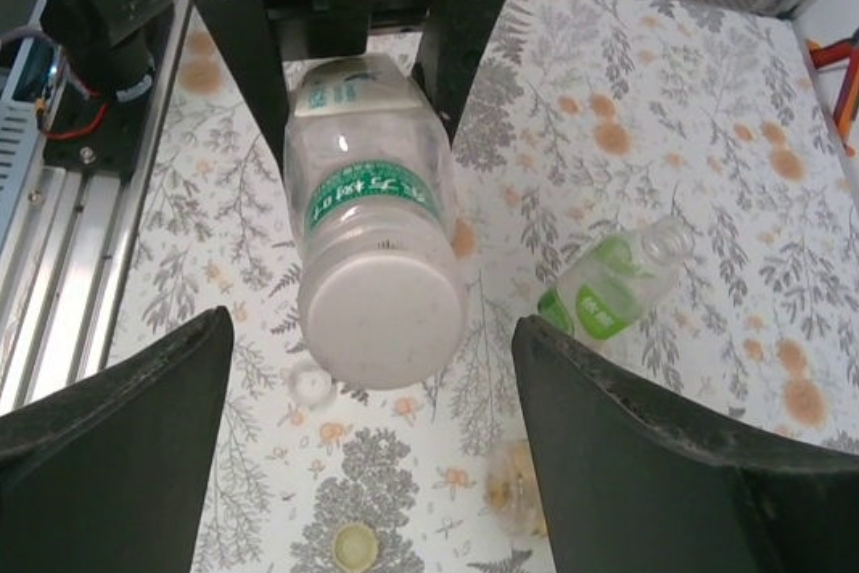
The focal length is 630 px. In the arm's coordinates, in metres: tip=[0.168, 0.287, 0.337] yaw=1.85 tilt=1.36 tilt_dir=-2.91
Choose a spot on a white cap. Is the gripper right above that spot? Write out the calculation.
White cap: pixel (383, 298)
Spot straight below the gripper: (370, 328)
Offset right in the picture: about 0.001 m
Offset up in the picture: about 0.005 m
Picture right, in the arm's axes = (cos(yaw), sin(yaw)) = (cos(1.85), sin(1.85)) = (-0.276, 0.961)
Picture up, in the arm's axes = (-sin(yaw), cos(yaw)) = (-0.961, -0.276)
Move = offset right * picture right + offset up * picture up = 0.001 * (-0.276, 0.961) + 0.005 * (-0.961, -0.276) = (-0.005, 0.000) m
Goal = tip + move = (0.168, 0.287) + (-0.005, 0.000) = (0.163, 0.287) m
Length of the move = sqrt((-0.005)^2 + 0.000^2) = 0.005 m
Lined up (within 0.02 m)? 0.005 < 0.02, so yes
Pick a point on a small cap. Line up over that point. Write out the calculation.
Small cap: pixel (354, 546)
Spot straight below the gripper: (370, 328)
Offset right in the picture: about 0.055 m, ignoring height (the point only appears left of the landing spot because of the viewpoint)
Offset up in the picture: about -0.032 m
Picture right, in the arm's axes = (cos(yaw), sin(yaw)) = (cos(1.85), sin(1.85)) = (-0.276, 0.961)
Picture up, in the arm's axes = (-sin(yaw), cos(yaw)) = (-0.961, -0.276)
Move = offset right * picture right + offset up * picture up = 0.055 * (-0.276, 0.961) + (-0.032) * (-0.961, -0.276) = (0.016, 0.062) m
Goal = tip + move = (0.168, 0.287) + (0.016, 0.062) = (0.184, 0.349) m
Length of the move = sqrt(0.016^2 + 0.062^2) = 0.064 m
Lined up before the move (within 0.02 m)? 0.064 >= 0.02, so no
